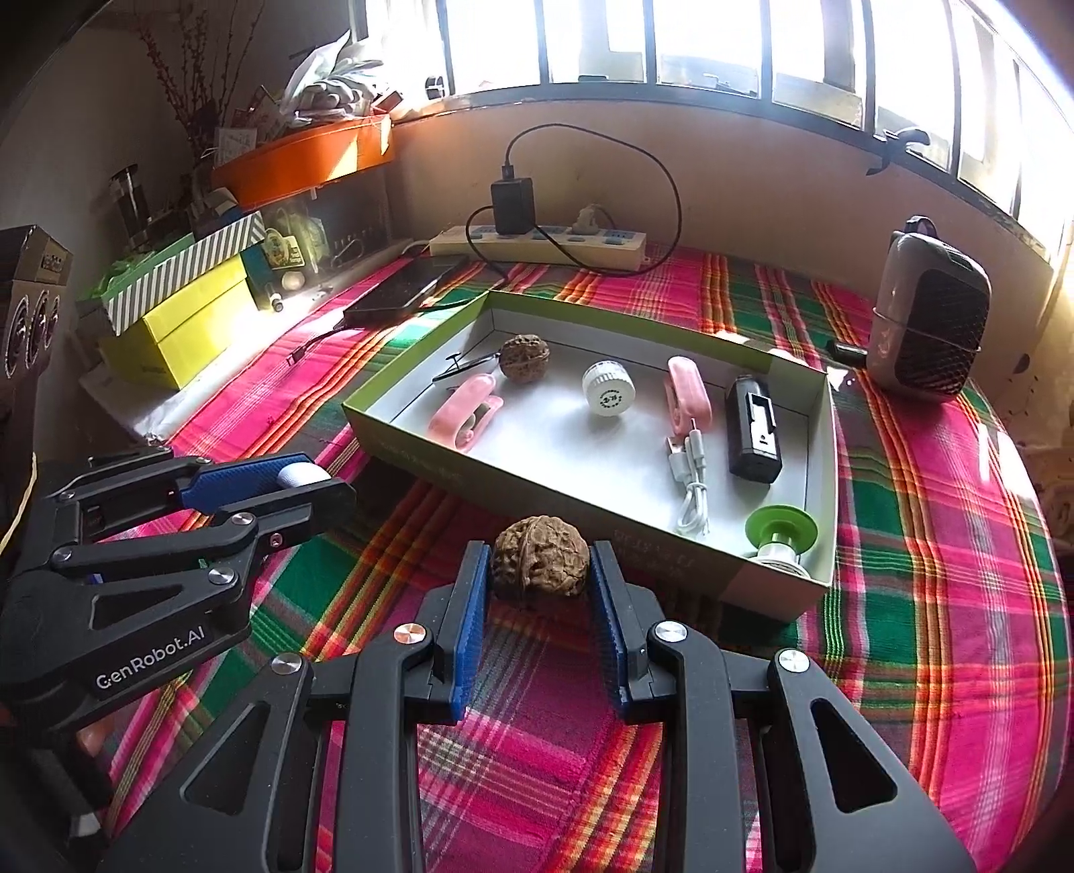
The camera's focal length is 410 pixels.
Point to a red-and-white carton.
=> I'd need a view that shows the red-and-white carton, and this one doesn't.
Find a brown walnut and give the pixel.
=> 542,557
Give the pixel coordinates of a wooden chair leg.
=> I can't spot any wooden chair leg.
Is there a white cap in view?
=> yes
Find an orange tray. Give the pixel, then the depth in centimeters.
=> 302,158, 34 centimeters
